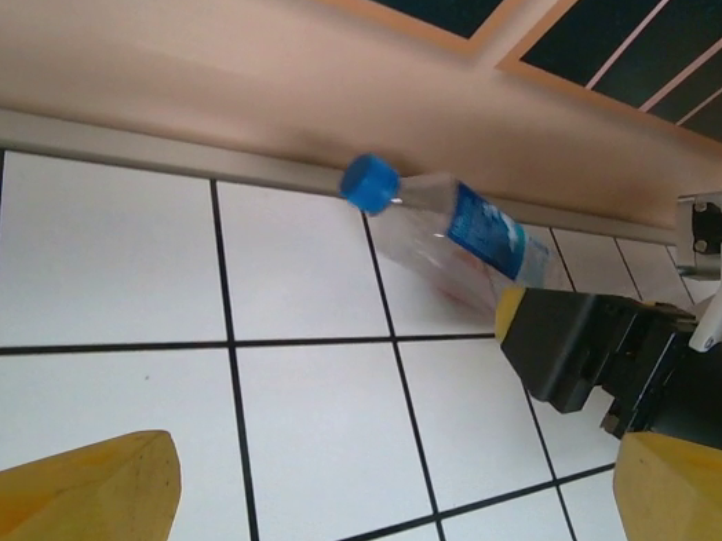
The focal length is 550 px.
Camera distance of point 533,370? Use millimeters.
About 270 millimeters.
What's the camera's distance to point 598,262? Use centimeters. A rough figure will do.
About 49 centimeters.
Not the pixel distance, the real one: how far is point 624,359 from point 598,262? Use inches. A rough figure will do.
About 10 inches.
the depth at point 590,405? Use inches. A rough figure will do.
About 15 inches.
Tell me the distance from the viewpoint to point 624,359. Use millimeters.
About 249 millimeters.
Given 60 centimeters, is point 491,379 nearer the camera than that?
Yes.
